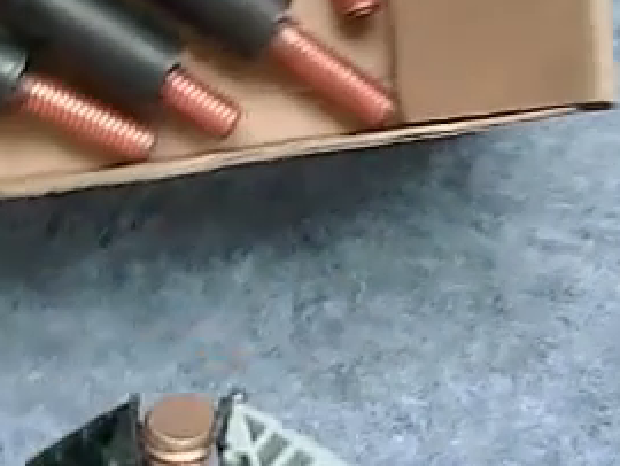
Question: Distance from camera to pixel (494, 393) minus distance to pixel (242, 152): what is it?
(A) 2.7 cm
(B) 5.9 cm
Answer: B

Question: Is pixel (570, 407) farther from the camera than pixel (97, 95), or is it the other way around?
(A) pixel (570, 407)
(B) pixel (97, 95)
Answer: A

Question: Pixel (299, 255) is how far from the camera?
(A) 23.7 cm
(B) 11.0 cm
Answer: A

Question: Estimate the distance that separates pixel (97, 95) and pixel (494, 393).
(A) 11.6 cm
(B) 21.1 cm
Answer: A

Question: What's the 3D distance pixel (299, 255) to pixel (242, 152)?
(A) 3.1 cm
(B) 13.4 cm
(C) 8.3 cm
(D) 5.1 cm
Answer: D

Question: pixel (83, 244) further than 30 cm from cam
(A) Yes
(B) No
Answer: B

